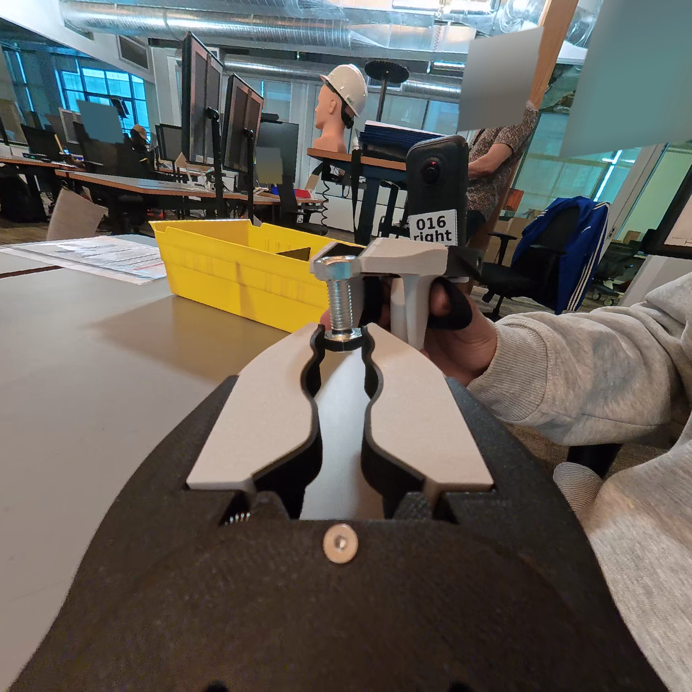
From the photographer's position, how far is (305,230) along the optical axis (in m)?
3.595

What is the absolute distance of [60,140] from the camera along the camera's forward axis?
11.541ft

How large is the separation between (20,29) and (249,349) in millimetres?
8408

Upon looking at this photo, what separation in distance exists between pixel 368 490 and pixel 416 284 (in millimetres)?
146

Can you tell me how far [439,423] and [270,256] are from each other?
314 millimetres

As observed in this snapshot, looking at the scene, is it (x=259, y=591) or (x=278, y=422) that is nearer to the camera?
(x=259, y=591)

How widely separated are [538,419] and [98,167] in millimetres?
3550

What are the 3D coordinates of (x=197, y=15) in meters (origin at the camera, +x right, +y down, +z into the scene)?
(-2.158, -4.811, 4.224)

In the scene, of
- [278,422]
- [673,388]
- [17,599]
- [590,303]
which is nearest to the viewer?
[278,422]

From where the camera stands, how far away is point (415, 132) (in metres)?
1.406

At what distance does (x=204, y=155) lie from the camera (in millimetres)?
1030

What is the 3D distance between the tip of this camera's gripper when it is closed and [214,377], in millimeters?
198

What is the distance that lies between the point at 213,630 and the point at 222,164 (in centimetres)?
149.5

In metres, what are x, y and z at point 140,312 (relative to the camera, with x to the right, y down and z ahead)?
(-0.272, -0.045, 0.384)

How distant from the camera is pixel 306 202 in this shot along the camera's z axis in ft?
13.000

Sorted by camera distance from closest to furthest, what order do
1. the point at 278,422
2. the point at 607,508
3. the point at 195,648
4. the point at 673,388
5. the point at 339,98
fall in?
the point at 195,648
the point at 278,422
the point at 607,508
the point at 673,388
the point at 339,98

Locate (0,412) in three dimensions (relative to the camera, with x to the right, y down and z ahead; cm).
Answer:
(-25.4, 4.9, 21.3)

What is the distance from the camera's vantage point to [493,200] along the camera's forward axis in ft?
6.336

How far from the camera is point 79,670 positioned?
0.124ft

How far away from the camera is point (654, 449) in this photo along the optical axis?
0.309 meters

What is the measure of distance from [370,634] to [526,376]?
25.4 centimetres

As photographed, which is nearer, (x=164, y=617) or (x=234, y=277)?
(x=164, y=617)

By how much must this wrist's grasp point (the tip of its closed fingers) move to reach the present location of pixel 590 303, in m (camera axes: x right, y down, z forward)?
(3.146, -0.540, 3.588)

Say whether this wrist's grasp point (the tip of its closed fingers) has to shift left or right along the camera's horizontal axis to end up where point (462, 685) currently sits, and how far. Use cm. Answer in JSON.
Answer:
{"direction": "right", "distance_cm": 1.6}

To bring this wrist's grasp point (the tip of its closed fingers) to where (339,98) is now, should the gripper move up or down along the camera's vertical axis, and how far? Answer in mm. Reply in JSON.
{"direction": "up", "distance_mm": 1236}

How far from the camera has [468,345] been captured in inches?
9.23

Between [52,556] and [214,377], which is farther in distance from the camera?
[214,377]
